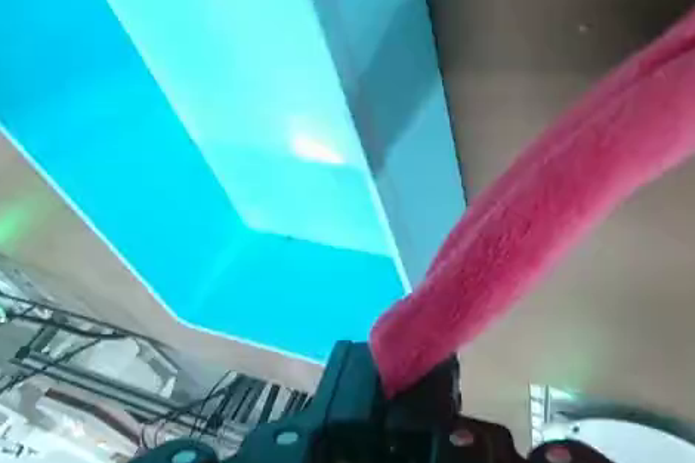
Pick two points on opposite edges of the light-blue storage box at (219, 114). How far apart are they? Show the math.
Actual size ≈ 25.5 cm
Endpoints: (6, 136), (444, 92)
Size in pixels = √((444 − 6)² + (136 − 92)²) = 440 px
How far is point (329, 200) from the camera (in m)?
0.44
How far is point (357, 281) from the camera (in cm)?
46.4
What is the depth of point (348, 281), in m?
0.47
